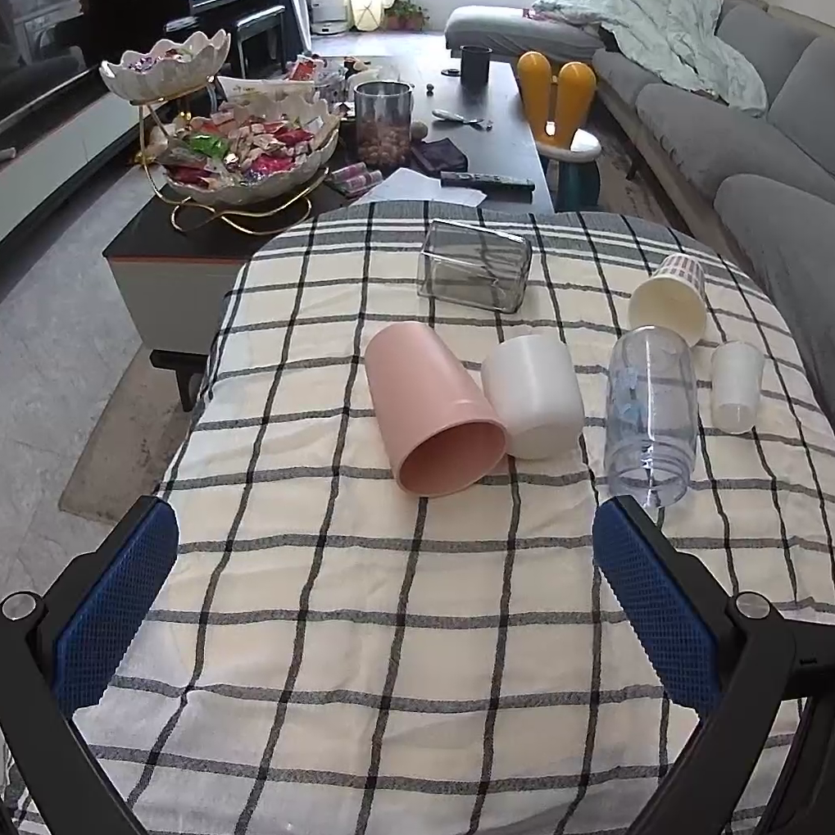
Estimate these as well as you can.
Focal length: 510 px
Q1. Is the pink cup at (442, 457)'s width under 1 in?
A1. No

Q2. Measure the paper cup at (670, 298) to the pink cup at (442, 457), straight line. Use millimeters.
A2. 246 mm

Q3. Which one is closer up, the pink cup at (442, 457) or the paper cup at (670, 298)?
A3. The pink cup

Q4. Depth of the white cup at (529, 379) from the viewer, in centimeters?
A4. 32.2 cm

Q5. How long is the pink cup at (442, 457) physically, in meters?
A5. 0.122 m

